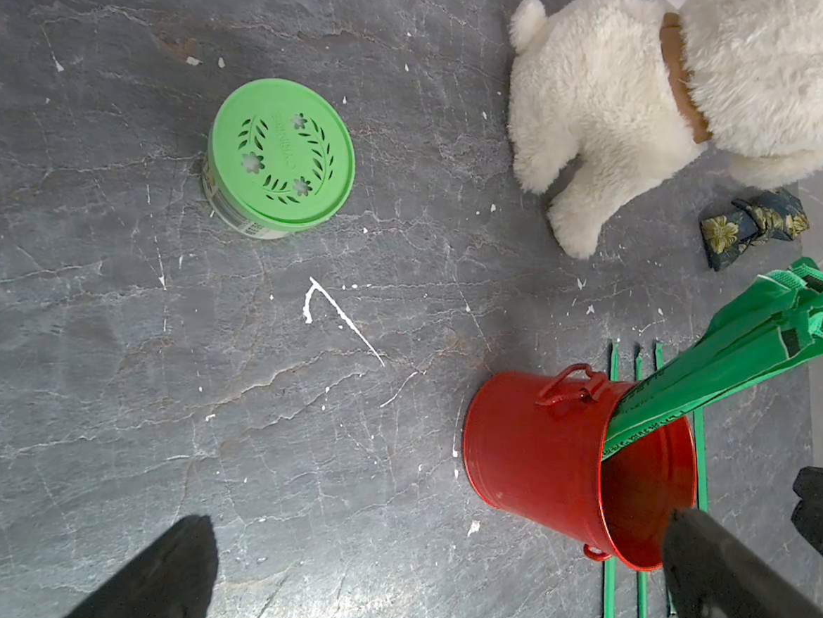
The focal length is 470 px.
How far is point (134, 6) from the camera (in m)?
0.237
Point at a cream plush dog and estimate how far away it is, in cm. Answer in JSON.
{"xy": [764, 69], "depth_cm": 27.0}
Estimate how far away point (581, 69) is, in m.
0.322
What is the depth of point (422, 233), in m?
0.324
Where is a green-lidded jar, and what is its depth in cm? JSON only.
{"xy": [281, 150], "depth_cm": 22.3}
